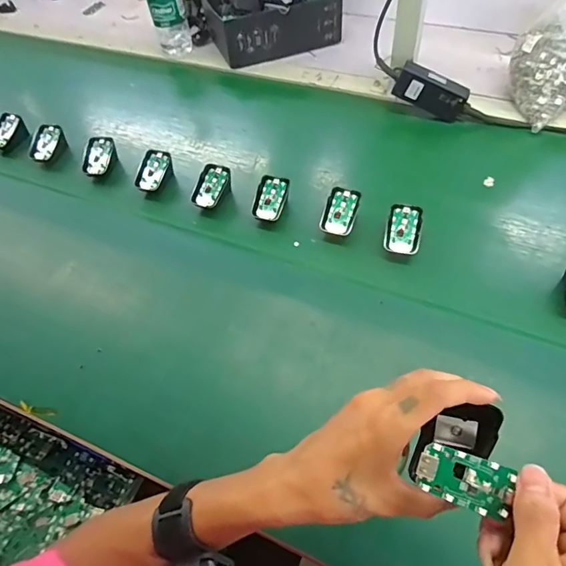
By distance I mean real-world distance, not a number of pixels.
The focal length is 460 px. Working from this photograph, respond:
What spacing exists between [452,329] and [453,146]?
15.32 inches

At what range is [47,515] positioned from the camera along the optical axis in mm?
554

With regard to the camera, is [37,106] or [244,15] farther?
[37,106]

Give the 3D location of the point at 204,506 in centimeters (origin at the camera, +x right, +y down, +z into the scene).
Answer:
(-5.6, 16.1, 32.8)

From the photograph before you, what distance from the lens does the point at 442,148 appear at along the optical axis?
30.82 inches

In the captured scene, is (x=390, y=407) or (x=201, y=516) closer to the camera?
(x=390, y=407)

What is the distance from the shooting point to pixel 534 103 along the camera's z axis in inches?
28.58

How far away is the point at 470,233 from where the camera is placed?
63.2 cm

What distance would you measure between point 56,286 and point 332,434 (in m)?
0.475

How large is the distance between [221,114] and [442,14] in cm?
51.3

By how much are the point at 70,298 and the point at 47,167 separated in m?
0.308

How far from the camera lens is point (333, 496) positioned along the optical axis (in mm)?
292

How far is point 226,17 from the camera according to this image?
0.854 meters

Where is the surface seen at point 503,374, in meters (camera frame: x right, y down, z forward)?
(0.239, 0.099, 0.493)

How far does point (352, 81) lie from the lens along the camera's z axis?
2.762ft

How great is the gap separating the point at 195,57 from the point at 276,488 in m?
0.915

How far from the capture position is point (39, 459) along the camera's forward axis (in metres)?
0.590

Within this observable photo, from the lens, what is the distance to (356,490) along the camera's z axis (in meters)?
0.293

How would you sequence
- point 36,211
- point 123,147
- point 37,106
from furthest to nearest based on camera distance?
point 37,106 > point 123,147 > point 36,211

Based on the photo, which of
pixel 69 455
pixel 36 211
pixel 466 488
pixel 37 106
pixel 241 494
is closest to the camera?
pixel 466 488

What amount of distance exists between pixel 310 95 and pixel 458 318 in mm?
548

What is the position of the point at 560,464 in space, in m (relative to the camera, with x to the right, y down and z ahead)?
(0.273, 0.178, 0.447)

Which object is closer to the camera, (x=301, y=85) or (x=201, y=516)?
(x=201, y=516)
